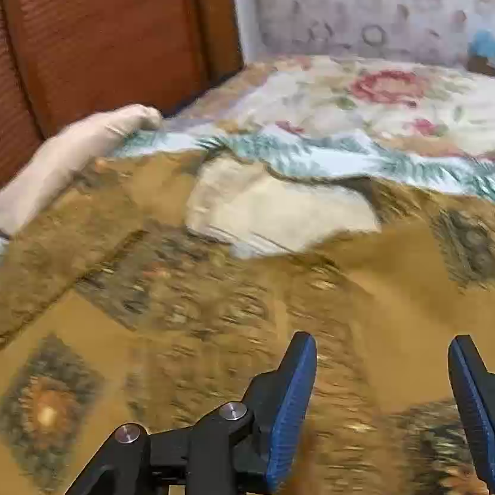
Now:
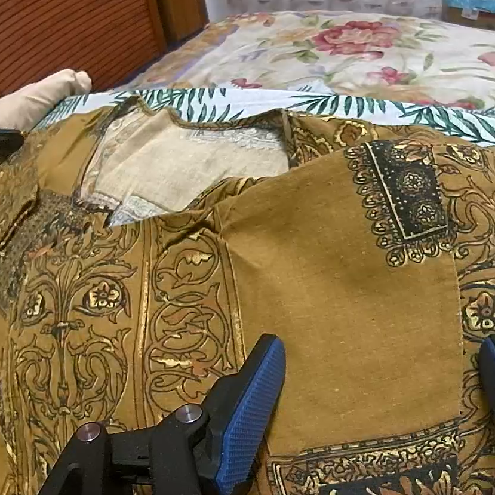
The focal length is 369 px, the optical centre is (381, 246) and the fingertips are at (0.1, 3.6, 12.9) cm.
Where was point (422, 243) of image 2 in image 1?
[480, 280]
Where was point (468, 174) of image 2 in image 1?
out of view
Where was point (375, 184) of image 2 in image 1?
[449, 240]
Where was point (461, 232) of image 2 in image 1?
out of view
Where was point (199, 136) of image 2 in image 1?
[295, 188]
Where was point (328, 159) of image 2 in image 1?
[420, 223]
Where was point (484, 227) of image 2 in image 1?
out of view
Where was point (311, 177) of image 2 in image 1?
[406, 233]
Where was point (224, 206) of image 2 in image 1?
[343, 250]
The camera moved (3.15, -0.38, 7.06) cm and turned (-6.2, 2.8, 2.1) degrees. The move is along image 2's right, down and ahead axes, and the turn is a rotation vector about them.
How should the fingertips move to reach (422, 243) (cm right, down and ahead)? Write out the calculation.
In image 1: (480, 280)
Lens distortion: too large to triangulate
Estimated depth ≈ 12.8 cm
Right of the camera = (x - centre x) * depth / focal length = (422 - 381) * 12.8 / 369 = 1.4 cm
Down from the camera = (y - centre y) * depth / focal length = (243 - 246) * 12.8 / 369 = -0.1 cm
Offset = (right, down, depth) - fingertips = (1.4, -0.1, 12.8) - (0.1, 3.6, 12.9) = (1.3, -3.7, -0.1) cm
If I closed now, would that point be between the fingertips? no
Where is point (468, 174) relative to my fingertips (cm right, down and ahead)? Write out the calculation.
In image 1: out of view, so can't triangulate
Estimated depth ≈ 14.9 cm
Right of the camera = (x - centre x) * depth / focal length = (468 - 381) * 14.9 / 369 = 3.5 cm
Down from the camera = (y - centre y) * depth / focal length = (174 - 246) * 14.9 / 369 = -2.9 cm
Offset = (right, down, depth) - fingertips = (3.5, -2.9, 14.9) - (0.1, 3.6, 12.9) = (3.4, -6.5, 2.0) cm
If I closed now, would that point be between the fingertips? no
